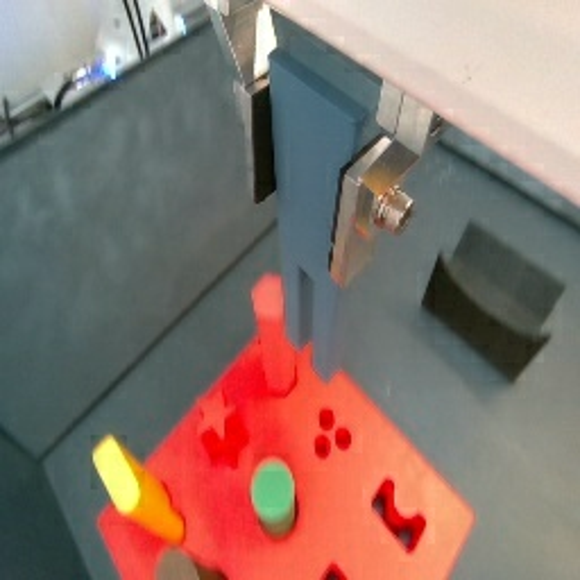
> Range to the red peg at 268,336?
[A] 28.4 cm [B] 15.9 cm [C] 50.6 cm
A
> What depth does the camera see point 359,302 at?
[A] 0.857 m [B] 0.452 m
B
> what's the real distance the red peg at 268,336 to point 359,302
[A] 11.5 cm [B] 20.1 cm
B
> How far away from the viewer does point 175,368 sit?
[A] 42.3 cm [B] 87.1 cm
A
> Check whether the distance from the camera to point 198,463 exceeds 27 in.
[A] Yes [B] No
B
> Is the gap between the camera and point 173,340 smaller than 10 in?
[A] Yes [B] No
B
